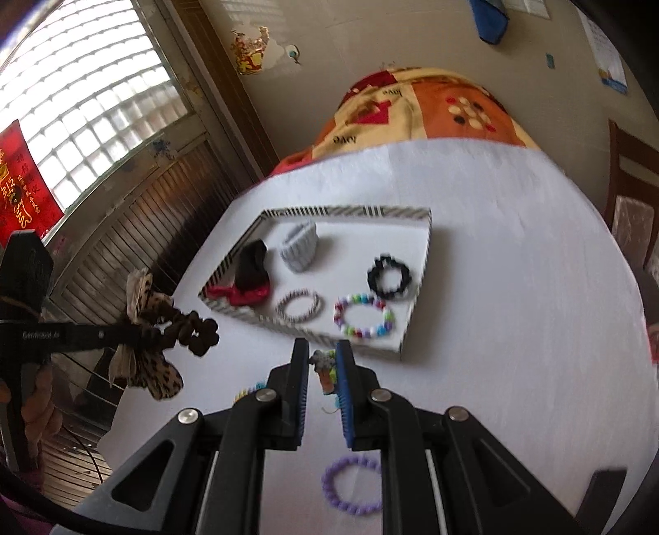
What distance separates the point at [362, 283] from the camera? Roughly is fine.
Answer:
34 cm.
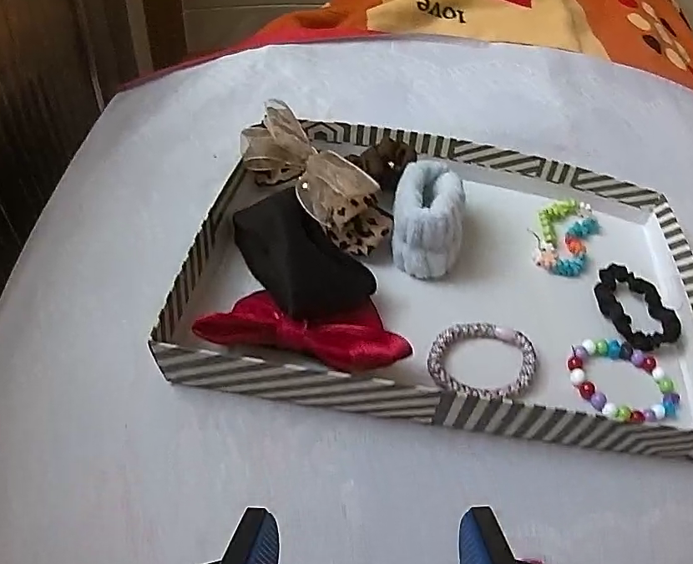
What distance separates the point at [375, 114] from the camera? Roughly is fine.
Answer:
43 cm.
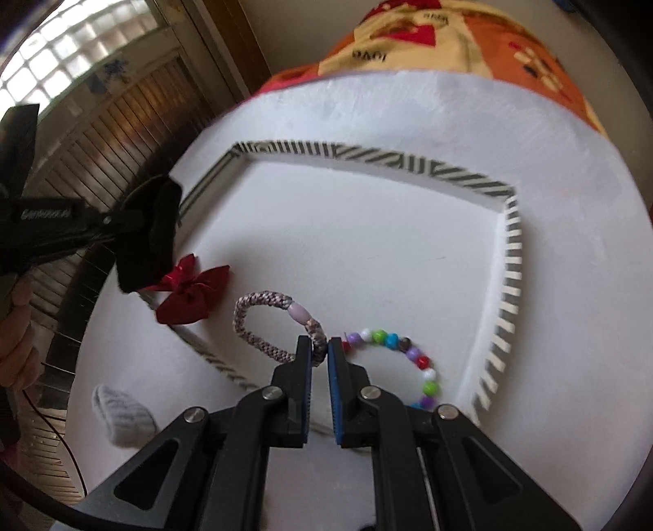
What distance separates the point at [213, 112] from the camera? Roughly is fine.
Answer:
51 cm.
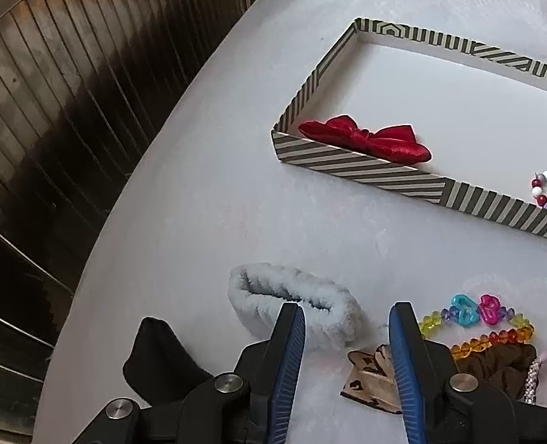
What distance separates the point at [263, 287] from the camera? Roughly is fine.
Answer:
22 cm.
